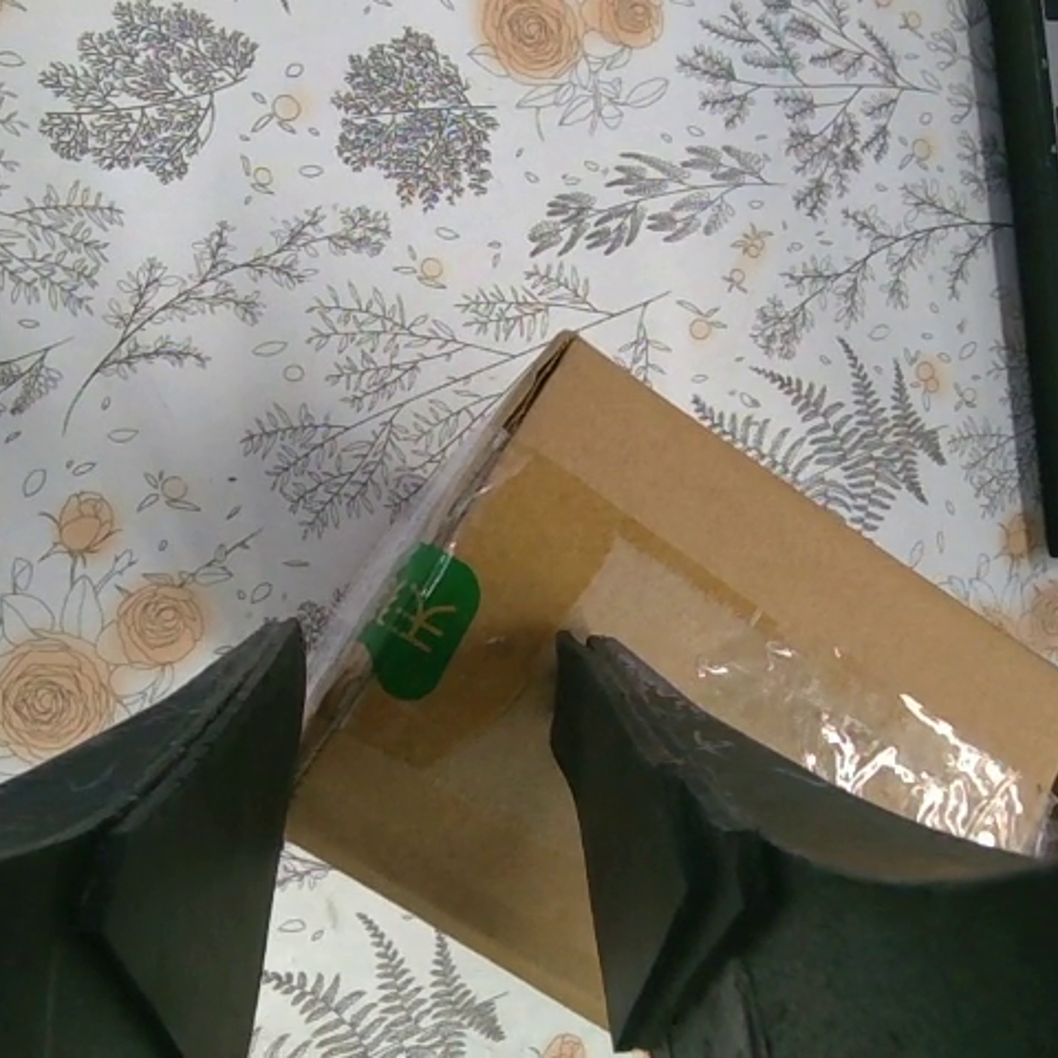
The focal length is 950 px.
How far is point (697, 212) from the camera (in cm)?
36.3
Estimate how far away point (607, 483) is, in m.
0.15
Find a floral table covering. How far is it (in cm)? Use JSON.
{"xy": [34, 298], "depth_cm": 29.8}
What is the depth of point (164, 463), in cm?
30.7
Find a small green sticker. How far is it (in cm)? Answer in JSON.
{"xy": [411, 638], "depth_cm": 14.5}
